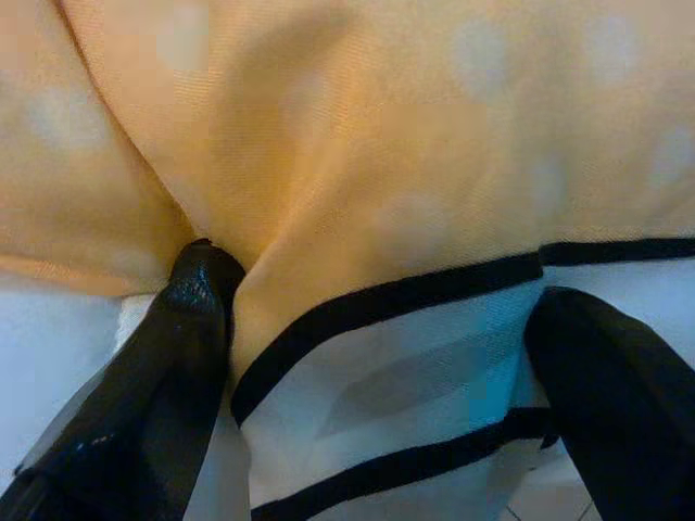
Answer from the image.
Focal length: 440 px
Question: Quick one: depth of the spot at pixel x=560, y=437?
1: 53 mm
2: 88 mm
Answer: 2

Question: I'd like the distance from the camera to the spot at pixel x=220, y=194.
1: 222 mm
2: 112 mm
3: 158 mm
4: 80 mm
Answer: 4

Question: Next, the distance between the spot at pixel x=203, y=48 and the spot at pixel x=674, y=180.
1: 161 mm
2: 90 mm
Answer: 2

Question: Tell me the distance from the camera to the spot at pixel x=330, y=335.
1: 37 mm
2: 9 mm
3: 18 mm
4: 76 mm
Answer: 4

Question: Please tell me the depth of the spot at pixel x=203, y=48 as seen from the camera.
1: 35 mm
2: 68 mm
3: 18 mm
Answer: 2

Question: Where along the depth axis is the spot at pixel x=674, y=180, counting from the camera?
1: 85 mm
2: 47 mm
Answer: 1

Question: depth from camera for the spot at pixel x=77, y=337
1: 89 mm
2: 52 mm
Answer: 1

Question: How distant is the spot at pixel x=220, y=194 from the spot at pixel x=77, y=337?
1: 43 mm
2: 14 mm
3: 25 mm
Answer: 1

